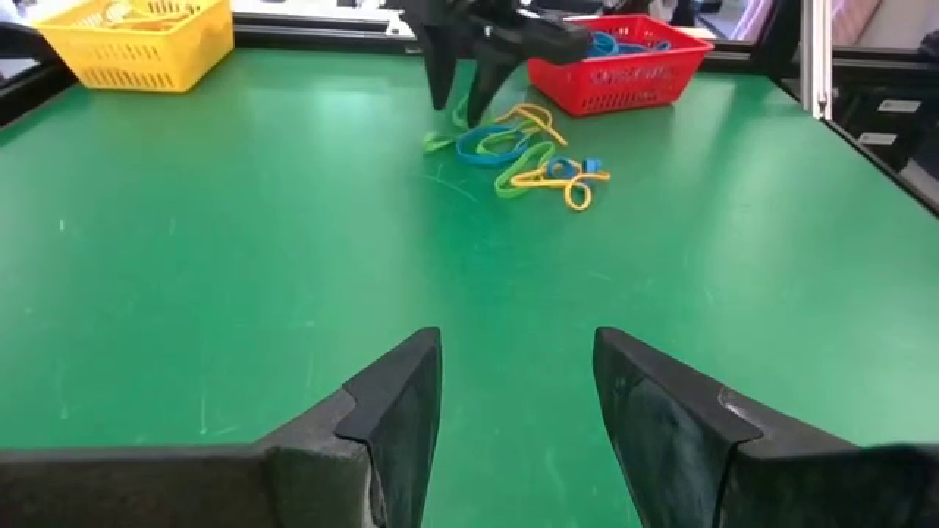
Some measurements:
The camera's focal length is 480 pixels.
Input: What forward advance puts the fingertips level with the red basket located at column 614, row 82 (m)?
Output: 0.355
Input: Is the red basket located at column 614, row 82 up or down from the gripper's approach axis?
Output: up
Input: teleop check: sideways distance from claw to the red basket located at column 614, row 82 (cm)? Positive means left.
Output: -11.3
